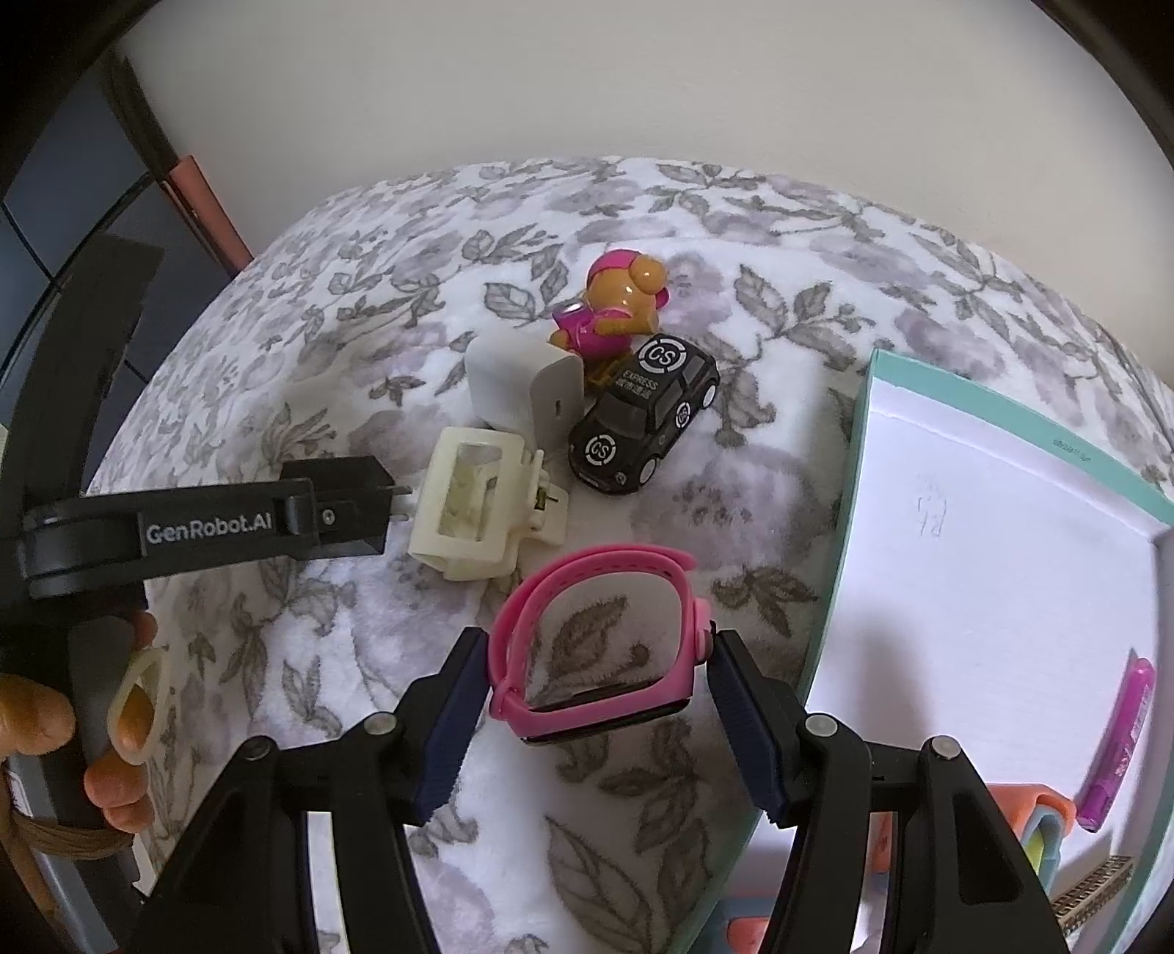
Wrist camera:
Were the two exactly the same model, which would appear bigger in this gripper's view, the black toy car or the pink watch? the pink watch
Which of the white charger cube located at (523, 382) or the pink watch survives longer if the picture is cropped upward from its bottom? the white charger cube
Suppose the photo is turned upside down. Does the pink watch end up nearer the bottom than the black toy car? no
